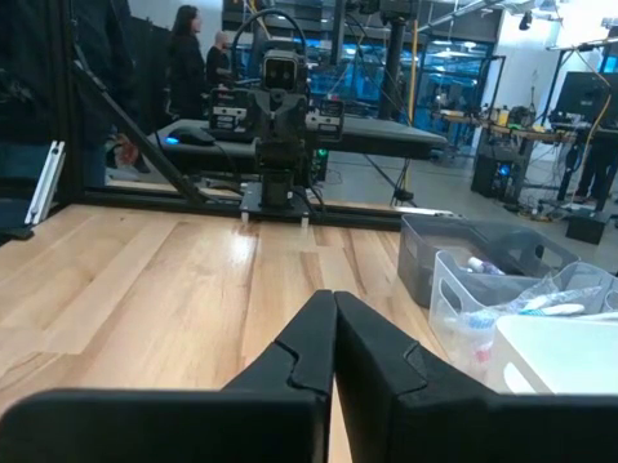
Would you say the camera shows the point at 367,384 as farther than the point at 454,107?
No

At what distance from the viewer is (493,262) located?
652 millimetres

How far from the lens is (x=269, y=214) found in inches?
29.09

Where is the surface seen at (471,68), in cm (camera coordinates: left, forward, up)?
(-188.5, 487.6, 188.5)

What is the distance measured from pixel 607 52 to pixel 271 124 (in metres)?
5.455

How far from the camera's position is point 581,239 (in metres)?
3.904

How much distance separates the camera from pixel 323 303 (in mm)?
94

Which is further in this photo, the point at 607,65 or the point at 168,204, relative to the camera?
the point at 607,65

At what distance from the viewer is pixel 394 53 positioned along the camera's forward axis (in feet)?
4.520

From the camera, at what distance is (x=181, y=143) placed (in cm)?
102.9

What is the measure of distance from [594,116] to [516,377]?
4.808 metres

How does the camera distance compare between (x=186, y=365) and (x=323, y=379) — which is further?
(x=186, y=365)

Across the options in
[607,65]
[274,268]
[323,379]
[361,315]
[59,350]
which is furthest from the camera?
[607,65]

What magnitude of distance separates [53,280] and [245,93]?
341 millimetres

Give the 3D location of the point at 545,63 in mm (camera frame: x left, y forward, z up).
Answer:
(-2674, 4764, 1899)

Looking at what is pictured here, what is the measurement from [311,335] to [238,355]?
1.079 feet

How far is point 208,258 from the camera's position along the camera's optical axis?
1.894 ft

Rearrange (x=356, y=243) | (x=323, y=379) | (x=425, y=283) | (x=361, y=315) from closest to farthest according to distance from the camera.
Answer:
1. (x=323, y=379)
2. (x=361, y=315)
3. (x=425, y=283)
4. (x=356, y=243)

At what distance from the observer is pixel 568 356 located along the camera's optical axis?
1.160 feet

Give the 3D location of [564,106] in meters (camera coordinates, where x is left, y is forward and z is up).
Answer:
(-2.609, 4.298, 1.277)

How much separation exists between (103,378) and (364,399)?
0.328 m

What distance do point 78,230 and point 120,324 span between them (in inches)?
11.17

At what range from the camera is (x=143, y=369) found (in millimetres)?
351
